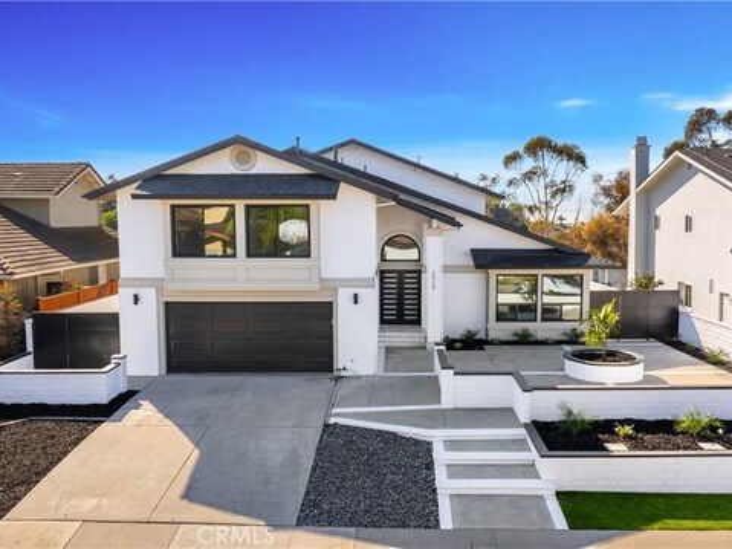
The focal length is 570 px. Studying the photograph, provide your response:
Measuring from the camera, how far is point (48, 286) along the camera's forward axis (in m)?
19.9

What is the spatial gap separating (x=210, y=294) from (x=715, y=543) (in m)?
11.9

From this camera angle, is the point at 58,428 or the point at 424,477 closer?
the point at 424,477

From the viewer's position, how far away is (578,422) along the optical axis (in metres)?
10.3

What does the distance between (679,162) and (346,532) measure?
20.6m

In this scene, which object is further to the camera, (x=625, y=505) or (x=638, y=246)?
(x=638, y=246)

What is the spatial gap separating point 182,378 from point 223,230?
3900 millimetres

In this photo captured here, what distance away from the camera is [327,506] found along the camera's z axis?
8375 mm

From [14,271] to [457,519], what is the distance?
1549 centimetres

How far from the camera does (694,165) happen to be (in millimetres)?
20478

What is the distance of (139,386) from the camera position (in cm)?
1407

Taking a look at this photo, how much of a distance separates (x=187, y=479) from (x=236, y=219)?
708 cm

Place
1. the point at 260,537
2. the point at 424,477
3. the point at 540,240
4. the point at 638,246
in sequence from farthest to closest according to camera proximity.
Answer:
the point at 638,246
the point at 540,240
the point at 424,477
the point at 260,537

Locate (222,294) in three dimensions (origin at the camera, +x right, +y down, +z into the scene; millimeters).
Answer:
(-3701, 513, 14919)

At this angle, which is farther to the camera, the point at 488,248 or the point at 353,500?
the point at 488,248

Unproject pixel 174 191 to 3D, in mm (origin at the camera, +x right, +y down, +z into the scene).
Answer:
(-4599, -1993, 13979)

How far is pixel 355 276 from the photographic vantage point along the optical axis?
14.7 metres

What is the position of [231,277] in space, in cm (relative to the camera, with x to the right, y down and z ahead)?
(-339, 8, 1459)

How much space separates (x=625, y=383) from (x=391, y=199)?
7.02 metres

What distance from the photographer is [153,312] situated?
1495 cm

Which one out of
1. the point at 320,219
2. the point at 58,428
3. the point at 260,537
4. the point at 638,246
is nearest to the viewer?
the point at 260,537

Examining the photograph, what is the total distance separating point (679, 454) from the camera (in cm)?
893

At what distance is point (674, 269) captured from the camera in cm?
2227
